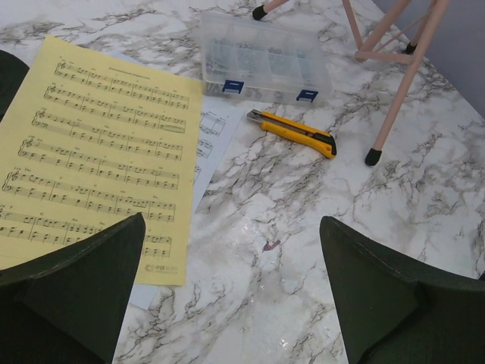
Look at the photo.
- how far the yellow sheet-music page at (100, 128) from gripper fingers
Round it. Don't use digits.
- Eleven inches.
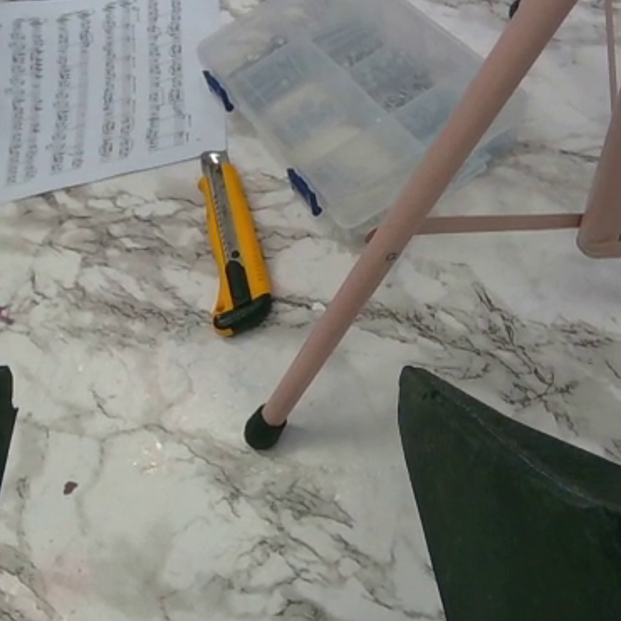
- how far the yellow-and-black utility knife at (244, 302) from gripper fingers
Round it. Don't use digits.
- Ten inches.
